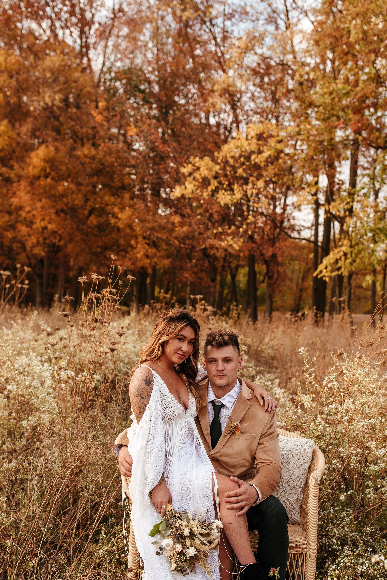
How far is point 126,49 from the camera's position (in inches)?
691

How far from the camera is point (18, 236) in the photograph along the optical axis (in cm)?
1534

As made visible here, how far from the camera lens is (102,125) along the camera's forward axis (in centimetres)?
1563

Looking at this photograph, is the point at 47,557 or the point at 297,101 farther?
the point at 297,101

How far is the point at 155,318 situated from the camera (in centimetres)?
722

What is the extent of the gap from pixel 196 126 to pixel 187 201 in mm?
2445

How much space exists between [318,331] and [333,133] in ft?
13.5

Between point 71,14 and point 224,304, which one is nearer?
point 71,14

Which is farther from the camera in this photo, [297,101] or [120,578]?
[297,101]

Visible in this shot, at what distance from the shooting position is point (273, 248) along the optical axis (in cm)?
1446

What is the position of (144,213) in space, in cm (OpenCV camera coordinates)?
(-146, -228, 1462)

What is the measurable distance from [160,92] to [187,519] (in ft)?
51.8

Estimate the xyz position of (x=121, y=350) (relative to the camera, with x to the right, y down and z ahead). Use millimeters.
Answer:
(-782, 667, 5281)

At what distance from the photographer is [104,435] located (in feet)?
13.0

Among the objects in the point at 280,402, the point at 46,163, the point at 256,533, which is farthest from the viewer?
the point at 46,163

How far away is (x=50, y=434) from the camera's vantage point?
3717 millimetres

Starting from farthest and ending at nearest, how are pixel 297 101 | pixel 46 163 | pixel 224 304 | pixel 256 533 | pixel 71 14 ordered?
pixel 224 304
pixel 71 14
pixel 46 163
pixel 297 101
pixel 256 533

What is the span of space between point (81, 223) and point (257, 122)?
19.3 ft

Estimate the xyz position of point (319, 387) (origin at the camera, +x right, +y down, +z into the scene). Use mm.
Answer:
(1023, 795, 3912)

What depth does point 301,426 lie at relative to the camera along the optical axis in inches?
150

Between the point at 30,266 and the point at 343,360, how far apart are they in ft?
52.9

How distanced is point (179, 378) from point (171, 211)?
42.5 feet

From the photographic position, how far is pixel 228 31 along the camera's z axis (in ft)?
50.3
